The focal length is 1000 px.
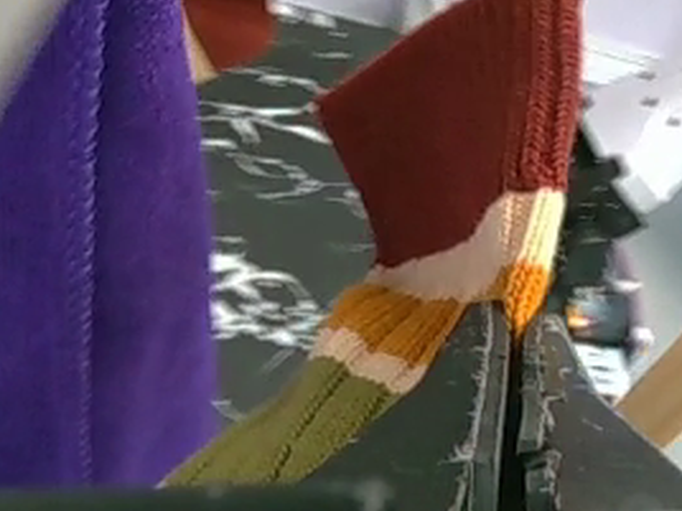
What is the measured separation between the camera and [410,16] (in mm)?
803

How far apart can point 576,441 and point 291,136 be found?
59.7cm

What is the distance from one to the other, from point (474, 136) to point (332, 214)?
0.481m

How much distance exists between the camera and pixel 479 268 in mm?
152

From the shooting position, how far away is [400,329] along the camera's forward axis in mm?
162

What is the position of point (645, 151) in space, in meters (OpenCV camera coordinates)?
(0.158, -0.054, 0.499)

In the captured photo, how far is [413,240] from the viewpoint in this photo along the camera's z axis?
0.559 ft

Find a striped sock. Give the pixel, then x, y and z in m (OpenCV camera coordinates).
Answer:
(464, 128), at (0.021, -0.022, 0.168)

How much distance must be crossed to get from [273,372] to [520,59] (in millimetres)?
418

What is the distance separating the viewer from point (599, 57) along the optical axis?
860 millimetres

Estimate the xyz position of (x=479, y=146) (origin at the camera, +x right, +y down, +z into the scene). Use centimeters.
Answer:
(2.3, -1.8, 16.5)

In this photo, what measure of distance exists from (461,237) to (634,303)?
0.539m

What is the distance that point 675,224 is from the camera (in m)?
0.750

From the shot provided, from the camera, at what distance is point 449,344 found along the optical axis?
0.397 ft

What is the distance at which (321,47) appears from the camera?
0.747 metres
